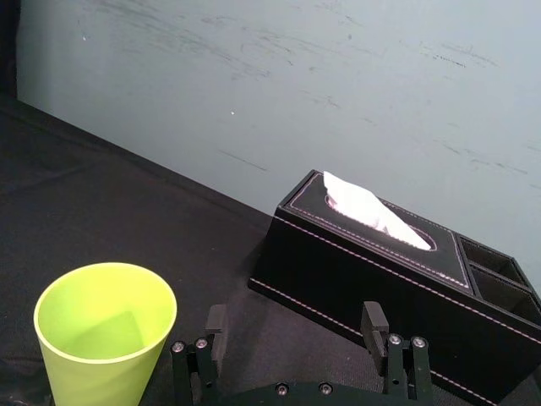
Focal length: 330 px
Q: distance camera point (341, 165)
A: 66.2 cm
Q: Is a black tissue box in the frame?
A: yes
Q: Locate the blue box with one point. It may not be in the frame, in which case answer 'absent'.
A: absent
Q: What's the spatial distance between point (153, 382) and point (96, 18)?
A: 79.5 cm
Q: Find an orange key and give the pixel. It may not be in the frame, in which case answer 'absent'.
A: absent
